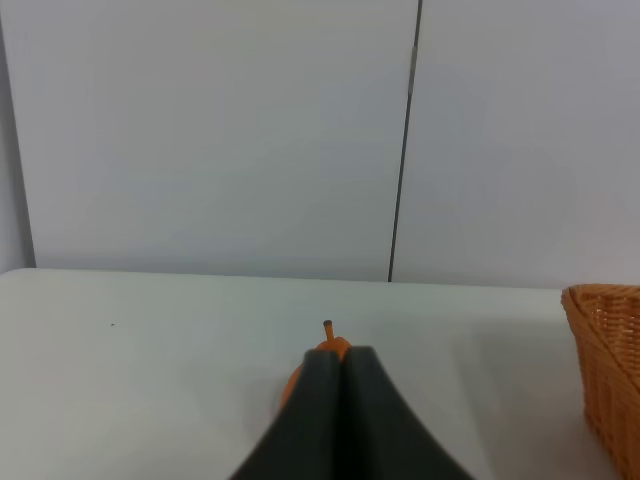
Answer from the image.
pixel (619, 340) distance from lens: 496 mm
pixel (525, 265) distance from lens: 709 mm
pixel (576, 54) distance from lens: 604 mm
